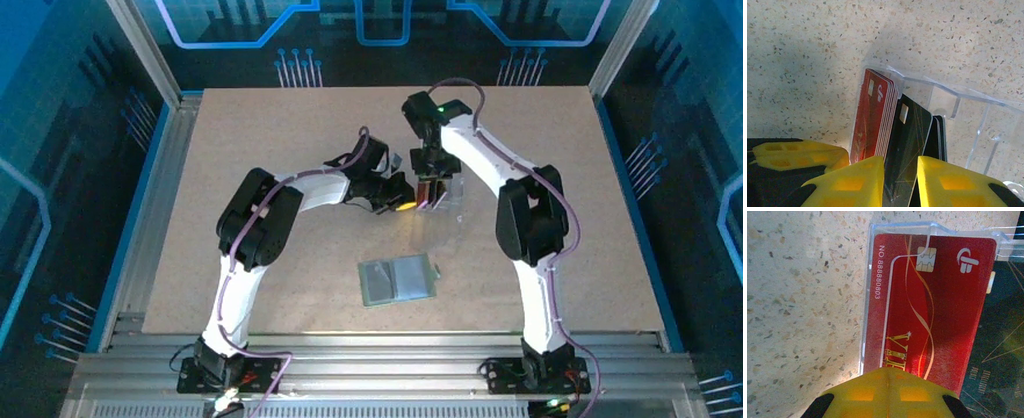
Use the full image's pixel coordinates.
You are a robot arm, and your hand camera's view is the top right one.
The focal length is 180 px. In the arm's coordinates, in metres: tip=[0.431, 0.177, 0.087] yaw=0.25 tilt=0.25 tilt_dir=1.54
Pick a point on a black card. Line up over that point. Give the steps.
Black card: at (906, 132)
Where the gripper would land: (898, 151)
Offset right in the picture ≈ 0.004 m
Offset up in the picture ≈ 0.011 m
Picture right, in the arm's axes = (cos(yaw), sin(yaw)) = (cos(0.25), sin(0.25)) = (0.969, 0.247)
Picture up, in the arm's axes = (-sin(yaw), cos(yaw)) = (-0.247, 0.969)
Move = offset right × picture right + offset up × picture up = 0.004 × (0.969, 0.247) + 0.011 × (-0.247, 0.969) = (0.001, 0.012) m
Goal = tip + move = (0.431, 0.177) + (0.001, 0.012) = (0.432, 0.189) m
Distance to move = √(0.001² + 0.012²) = 0.012 m
Lined up already (within 0.02 m)? 0.012 < 0.02, so yes
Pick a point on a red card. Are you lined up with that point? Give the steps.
Red card: at (868, 118)
Where the gripper would land: (898, 151)
Offset right in the picture ≈ -0.020 m
Offset up in the picture ≈ 0.011 m
Picture right, in the arm's axes = (cos(yaw), sin(yaw)) = (cos(0.25), sin(0.25)) = (0.969, 0.247)
Picture up, in the arm's axes = (-sin(yaw), cos(yaw)) = (-0.247, 0.969)
Move = offset right × picture right + offset up × picture up = -0.020 × (0.969, 0.247) + 0.011 × (-0.247, 0.969) = (-0.022, 0.006) m
Goal = tip + move = (0.431, 0.177) + (-0.022, 0.006) = (0.409, 0.183) m
Distance to move = √((-0.022)² + 0.006²) = 0.023 m
Lined up (within 0.02 m)? 0.023 ≥ 0.02, so no
